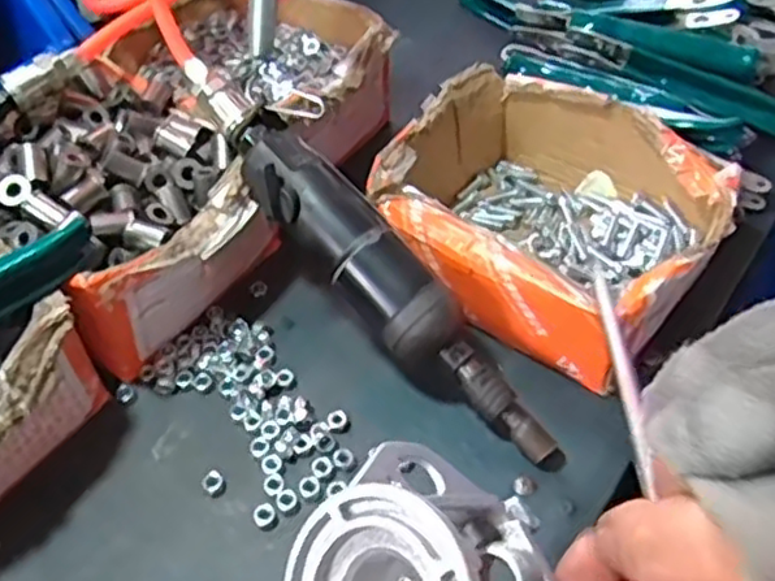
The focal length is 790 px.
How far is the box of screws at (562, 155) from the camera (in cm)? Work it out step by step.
Opposite edges: (405, 126), (686, 293)
Physical span ≈ 18.2 cm
Span in pixels = sqrt((686 - 405)^2 + (293 - 126)^2) = 327 px
Depth = focal length * physical span / span in pixels = 790 * 18.2 / 327 = 44.0 cm
